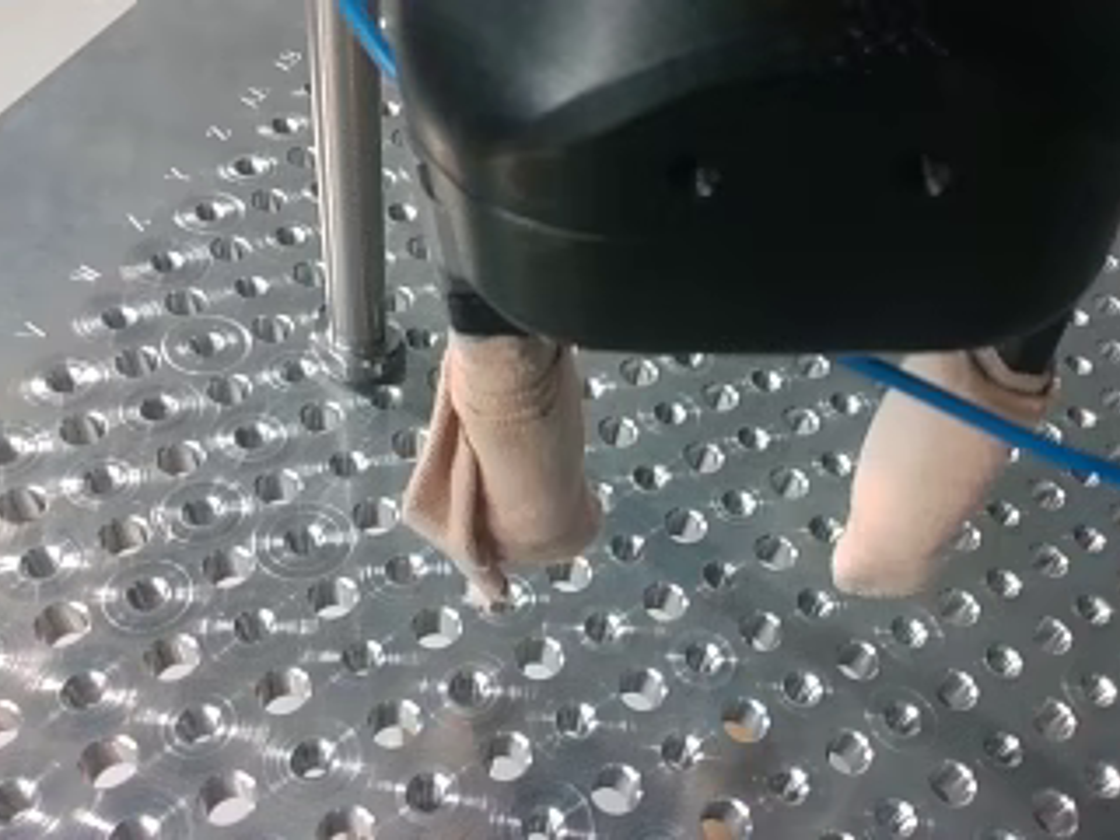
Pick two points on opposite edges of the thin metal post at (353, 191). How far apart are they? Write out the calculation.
Real size ~ 1.1 cm
Edge pixels: (321, 193), (381, 190)
Size in pixels = sqrt((381 - 321)**2 + (193 - 190)**2) = 60 px
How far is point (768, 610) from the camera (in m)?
0.22
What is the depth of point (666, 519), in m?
0.23
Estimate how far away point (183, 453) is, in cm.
21.5
